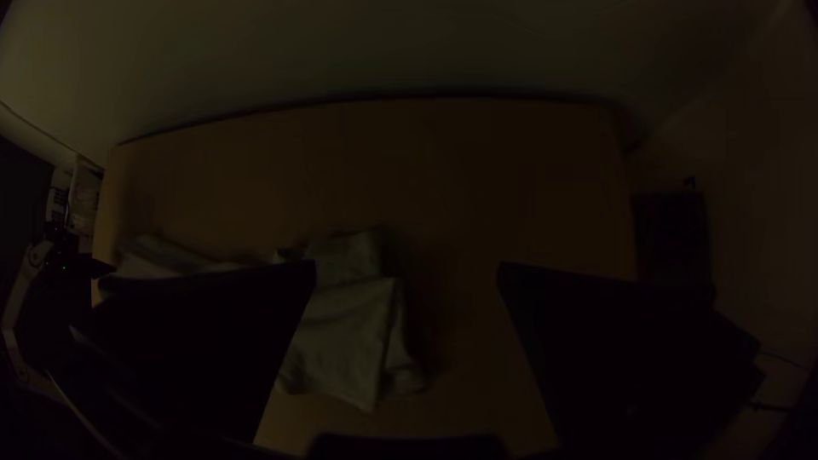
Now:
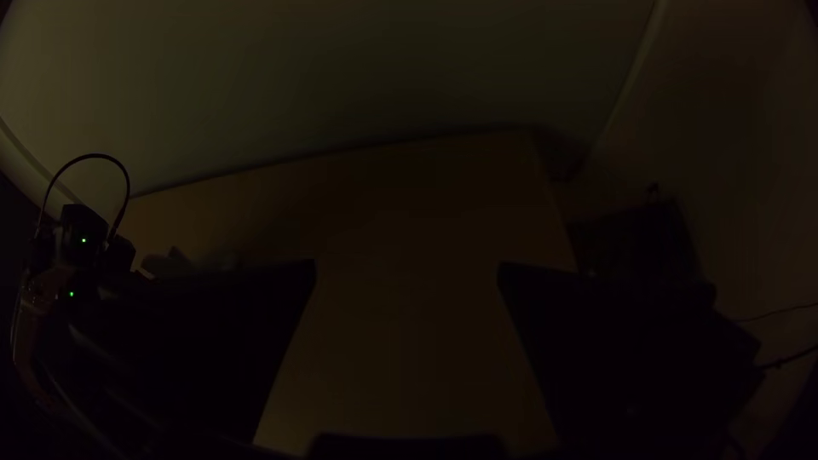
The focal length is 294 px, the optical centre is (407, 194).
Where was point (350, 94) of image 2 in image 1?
[405, 28]
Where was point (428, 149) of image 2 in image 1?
[494, 110]
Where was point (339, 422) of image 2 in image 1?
[361, 429]
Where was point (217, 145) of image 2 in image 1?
[219, 83]
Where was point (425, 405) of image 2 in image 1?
[457, 419]
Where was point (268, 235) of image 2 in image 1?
[282, 203]
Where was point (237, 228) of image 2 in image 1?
[242, 190]
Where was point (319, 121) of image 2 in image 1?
[357, 58]
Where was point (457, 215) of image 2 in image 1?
[525, 206]
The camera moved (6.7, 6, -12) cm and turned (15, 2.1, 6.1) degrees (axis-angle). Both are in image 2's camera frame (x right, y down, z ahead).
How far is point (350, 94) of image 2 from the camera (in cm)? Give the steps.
In image 1: (405, 28)
Lens distortion: too large to triangulate
Depth ≈ 48.2 cm
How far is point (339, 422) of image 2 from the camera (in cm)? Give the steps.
In image 1: (361, 429)
Lens distortion: too large to triangulate
Depth ≈ 32.7 cm
